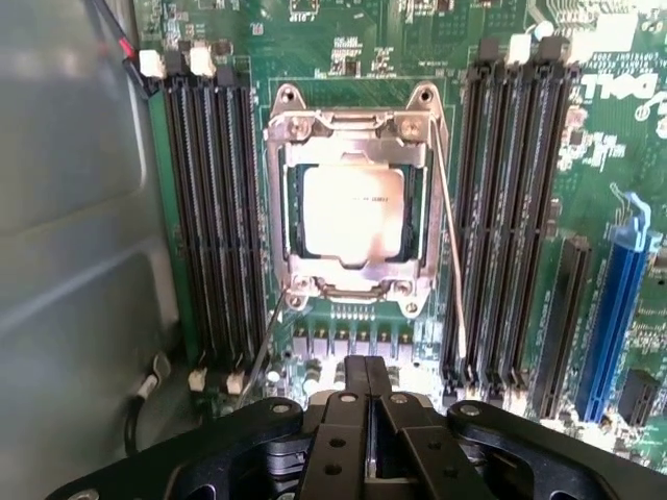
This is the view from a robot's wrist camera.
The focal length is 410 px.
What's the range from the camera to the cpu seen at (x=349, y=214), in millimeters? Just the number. 176
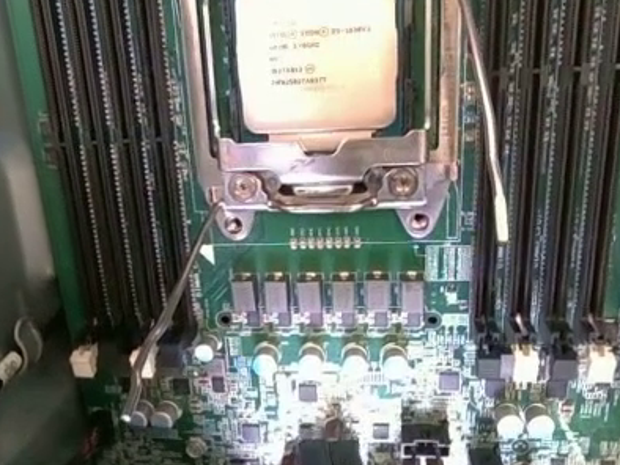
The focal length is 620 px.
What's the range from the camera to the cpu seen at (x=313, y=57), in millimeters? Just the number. 170
